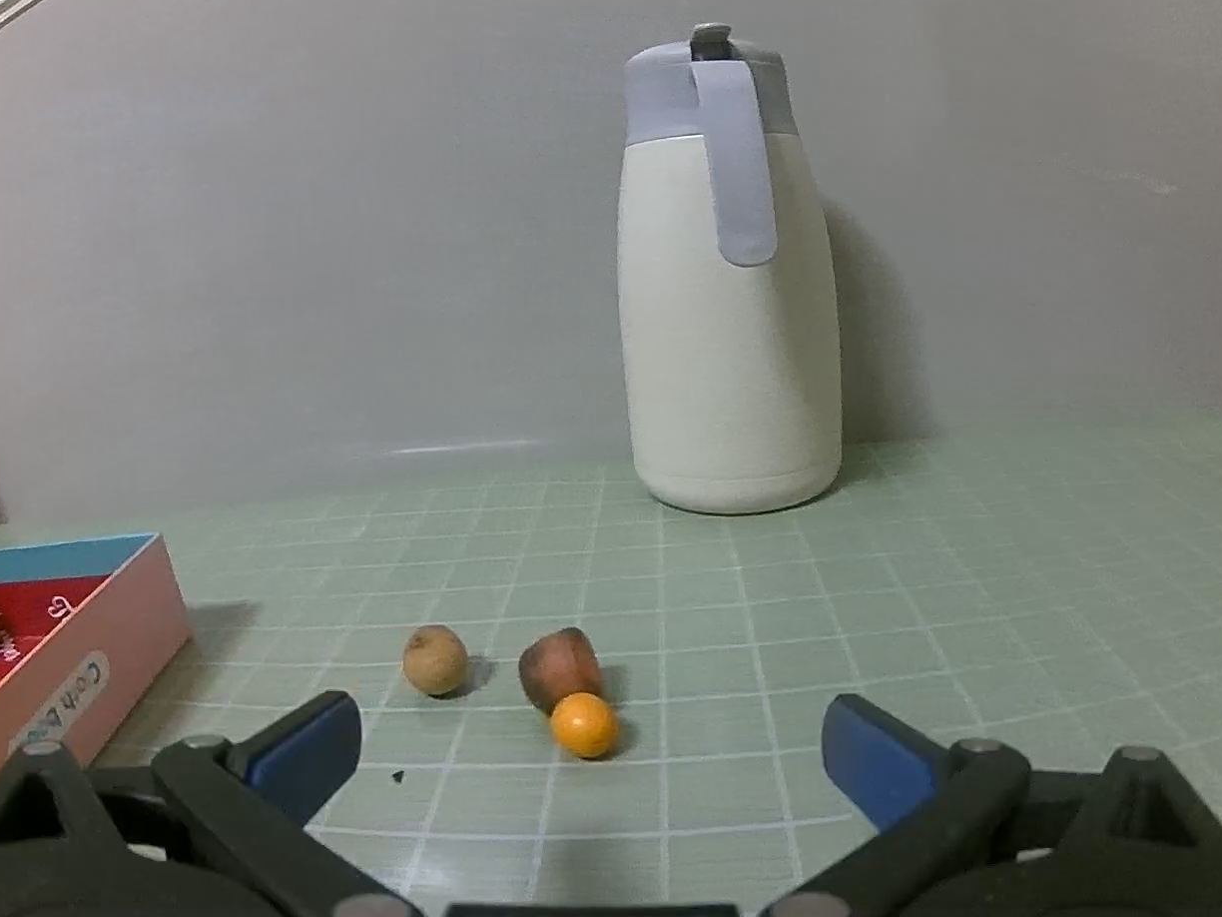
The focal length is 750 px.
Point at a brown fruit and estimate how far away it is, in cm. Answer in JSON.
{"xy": [558, 666], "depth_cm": 25.1}
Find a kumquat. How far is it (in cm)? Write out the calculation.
Location: (583, 723)
Endpoints: (558, 700), (611, 752)
Span in the image = √((611 - 558)² + (752 - 700)²) = 74 px
Real span ≈ 2.4 cm
Depth = focal length · real span / span in the image = 750 · 2.4 / 74 = 24.3 cm
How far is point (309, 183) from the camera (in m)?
0.49
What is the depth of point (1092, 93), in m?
0.40
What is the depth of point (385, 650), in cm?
32.3
